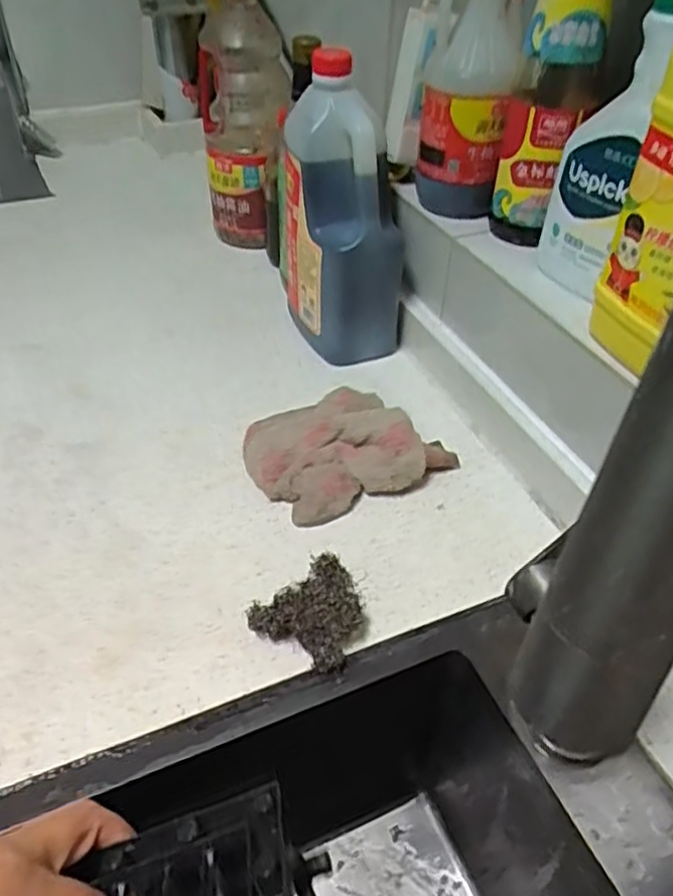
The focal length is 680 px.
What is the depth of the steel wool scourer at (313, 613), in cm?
45.6
